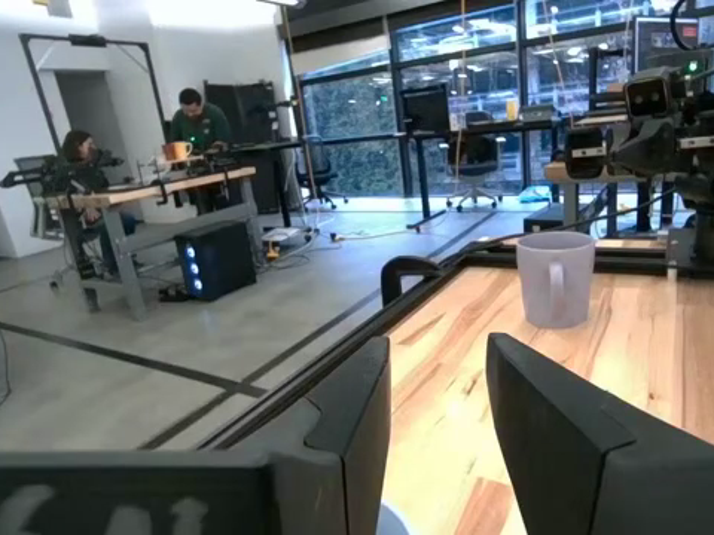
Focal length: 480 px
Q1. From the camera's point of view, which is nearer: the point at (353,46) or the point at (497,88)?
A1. the point at (497,88)

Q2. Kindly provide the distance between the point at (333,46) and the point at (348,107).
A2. 0.68 metres

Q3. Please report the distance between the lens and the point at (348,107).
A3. 5.50 metres

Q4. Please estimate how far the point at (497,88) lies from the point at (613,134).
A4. 4.48 metres

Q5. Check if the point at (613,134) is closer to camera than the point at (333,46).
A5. yes

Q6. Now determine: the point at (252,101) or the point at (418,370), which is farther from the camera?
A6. the point at (252,101)

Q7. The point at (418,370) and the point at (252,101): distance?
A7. 4.95 metres

